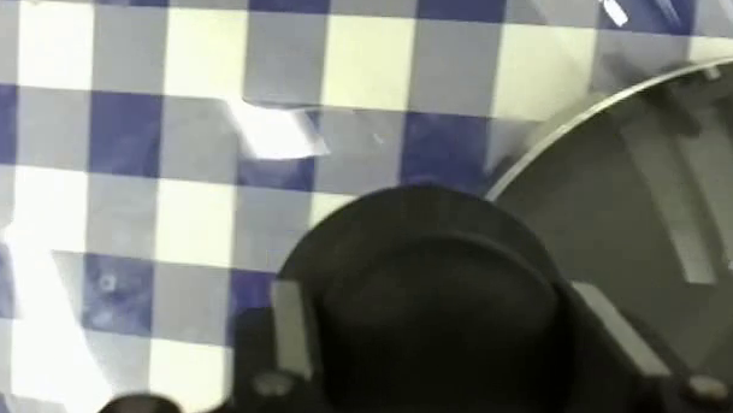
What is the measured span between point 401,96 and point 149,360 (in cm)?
19.4

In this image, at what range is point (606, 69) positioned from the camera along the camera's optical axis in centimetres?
41.9

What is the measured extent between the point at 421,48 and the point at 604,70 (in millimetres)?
83

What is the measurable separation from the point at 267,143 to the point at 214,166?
0.030 meters

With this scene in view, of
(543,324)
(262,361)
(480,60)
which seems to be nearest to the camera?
(262,361)

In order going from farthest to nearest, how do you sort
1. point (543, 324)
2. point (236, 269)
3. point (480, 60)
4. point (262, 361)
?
point (236, 269)
point (480, 60)
point (543, 324)
point (262, 361)

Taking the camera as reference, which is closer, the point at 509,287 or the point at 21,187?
the point at 509,287

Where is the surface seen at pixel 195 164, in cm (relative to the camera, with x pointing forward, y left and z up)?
(44.7, 8.8, 2.2)

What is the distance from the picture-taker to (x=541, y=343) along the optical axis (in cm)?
15.7

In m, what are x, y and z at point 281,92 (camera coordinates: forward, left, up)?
(0.437, 0.043, 0.057)

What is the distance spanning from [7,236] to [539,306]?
382 mm

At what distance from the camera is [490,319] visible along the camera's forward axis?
0.155 metres

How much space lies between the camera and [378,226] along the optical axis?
164mm

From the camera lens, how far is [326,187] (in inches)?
17.34

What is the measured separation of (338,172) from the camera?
43.9 centimetres

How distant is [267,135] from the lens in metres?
0.441

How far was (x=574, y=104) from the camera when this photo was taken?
0.423m

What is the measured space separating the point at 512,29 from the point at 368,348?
11.67 inches

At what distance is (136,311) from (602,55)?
0.265m

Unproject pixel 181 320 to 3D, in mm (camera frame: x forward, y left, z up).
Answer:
(460, 99, -61)

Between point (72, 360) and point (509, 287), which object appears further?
point (72, 360)

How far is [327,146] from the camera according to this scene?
438 mm

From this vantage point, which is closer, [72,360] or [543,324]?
[543,324]
